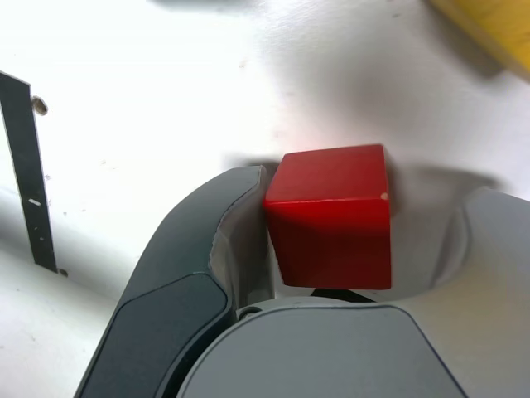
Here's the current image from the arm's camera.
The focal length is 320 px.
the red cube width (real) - 1.6 in.
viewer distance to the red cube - 4.1 in.
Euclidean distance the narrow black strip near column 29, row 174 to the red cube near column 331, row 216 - 7.2 in.
